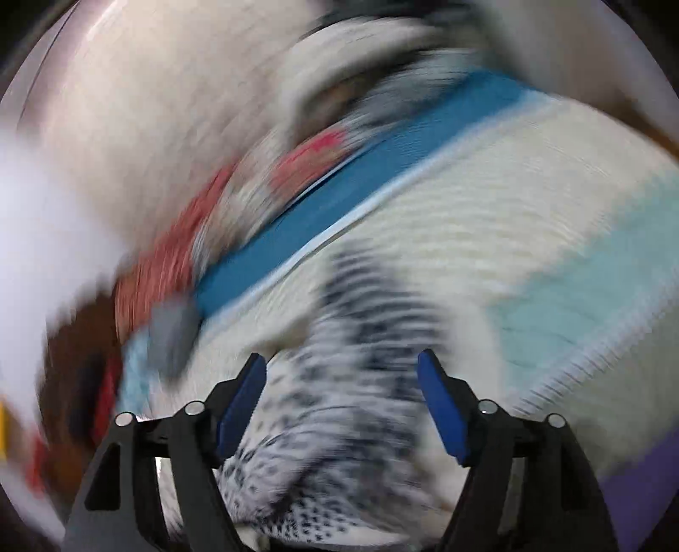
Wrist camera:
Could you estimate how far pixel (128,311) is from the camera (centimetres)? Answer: 102.2 centimetres
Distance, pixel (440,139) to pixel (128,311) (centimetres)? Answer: 148.2 centimetres
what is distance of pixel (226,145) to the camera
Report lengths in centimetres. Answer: 116.2 centimetres
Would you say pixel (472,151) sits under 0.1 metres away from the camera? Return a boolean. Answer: false
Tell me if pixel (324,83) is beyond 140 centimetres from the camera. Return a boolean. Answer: false
